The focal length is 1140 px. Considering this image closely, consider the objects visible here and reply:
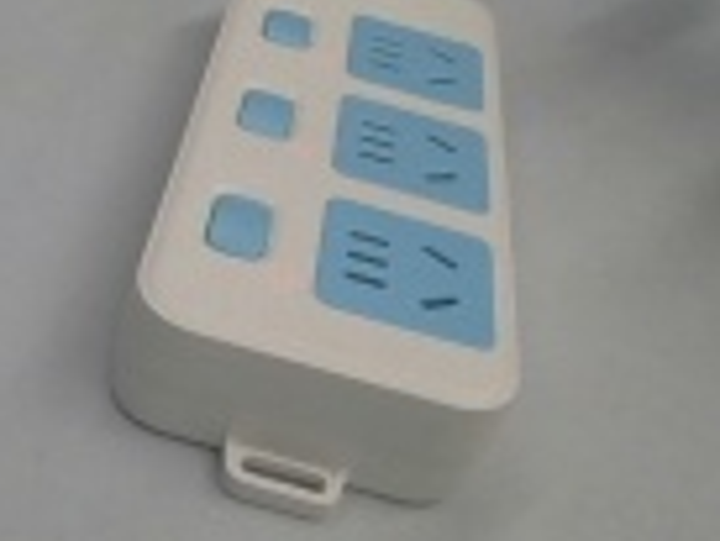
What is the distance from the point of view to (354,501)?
21.4cm

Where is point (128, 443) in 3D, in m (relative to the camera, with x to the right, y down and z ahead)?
(-0.043, 0.032, 0.207)

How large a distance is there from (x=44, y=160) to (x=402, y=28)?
0.328 ft

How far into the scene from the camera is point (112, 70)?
30.2 cm

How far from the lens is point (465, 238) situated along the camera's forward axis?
0.236 metres

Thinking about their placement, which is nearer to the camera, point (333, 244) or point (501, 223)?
point (333, 244)

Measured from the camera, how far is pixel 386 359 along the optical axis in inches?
7.97

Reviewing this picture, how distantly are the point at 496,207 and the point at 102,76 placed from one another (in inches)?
4.54

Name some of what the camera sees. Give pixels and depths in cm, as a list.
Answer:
- strip (328, 249): 22.0 cm

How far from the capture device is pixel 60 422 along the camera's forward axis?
0.206 meters

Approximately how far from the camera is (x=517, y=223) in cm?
30.3

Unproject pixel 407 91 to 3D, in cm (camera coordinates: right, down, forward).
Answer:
(1.0, -4.2, 27.7)

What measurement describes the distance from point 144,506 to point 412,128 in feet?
0.363

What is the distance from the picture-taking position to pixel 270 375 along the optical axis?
0.198 meters

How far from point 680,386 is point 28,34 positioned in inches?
7.39

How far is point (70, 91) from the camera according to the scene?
0.289 m
